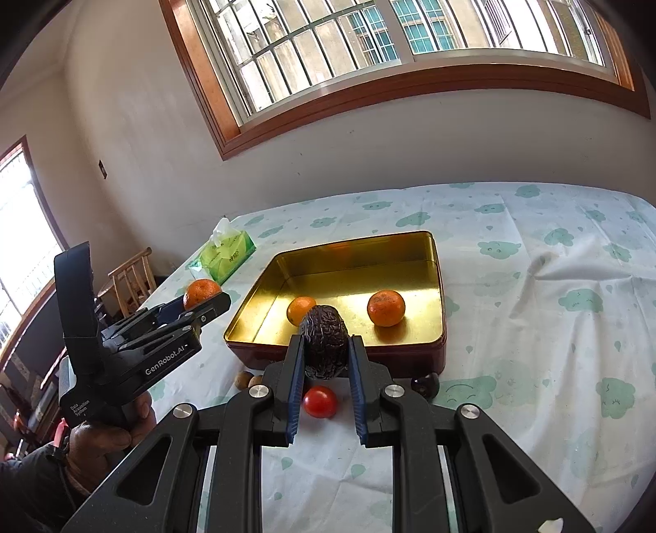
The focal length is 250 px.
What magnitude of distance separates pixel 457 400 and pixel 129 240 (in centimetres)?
306.1

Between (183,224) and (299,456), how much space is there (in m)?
1.564

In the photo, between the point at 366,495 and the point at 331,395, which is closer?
the point at 366,495

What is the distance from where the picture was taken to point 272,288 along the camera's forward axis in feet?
1.237

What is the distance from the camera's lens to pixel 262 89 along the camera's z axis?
2.732ft

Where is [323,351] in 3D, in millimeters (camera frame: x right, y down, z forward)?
(-2, 33, 113)

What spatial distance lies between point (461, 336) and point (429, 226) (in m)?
0.234

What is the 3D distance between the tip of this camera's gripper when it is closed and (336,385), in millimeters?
127

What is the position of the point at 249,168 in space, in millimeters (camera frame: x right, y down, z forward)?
(-301, -433, 884)

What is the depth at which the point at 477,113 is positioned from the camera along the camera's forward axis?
44.0 centimetres

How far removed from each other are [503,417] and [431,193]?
46.9cm

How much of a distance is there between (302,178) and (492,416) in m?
0.837

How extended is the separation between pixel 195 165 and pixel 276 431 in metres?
1.257

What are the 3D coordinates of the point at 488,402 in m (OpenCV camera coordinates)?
(0.136, 0.103, 0.162)

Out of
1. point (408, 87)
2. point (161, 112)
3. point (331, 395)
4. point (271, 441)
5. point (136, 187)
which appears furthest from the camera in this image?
point (136, 187)

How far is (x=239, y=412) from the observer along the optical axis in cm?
6.8

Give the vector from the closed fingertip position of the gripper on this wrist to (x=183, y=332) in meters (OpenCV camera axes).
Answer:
(-0.099, 0.000, 0.022)

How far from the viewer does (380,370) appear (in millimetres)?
95

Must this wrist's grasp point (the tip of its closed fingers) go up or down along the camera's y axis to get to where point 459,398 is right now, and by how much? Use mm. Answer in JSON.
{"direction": "down", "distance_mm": 66}

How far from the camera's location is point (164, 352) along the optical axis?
134 millimetres

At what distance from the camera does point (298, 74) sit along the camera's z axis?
2.449 ft

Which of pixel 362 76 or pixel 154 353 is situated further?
pixel 362 76

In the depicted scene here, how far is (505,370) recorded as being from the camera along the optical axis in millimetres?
176

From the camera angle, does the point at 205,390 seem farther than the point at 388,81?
No

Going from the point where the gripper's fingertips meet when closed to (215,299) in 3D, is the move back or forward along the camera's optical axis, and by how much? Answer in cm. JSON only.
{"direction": "forward", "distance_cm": 8.0}

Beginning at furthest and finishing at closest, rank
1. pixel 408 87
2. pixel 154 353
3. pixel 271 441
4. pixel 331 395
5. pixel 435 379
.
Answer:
pixel 408 87 → pixel 331 395 → pixel 435 379 → pixel 154 353 → pixel 271 441

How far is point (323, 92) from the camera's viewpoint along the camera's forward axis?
2.045ft
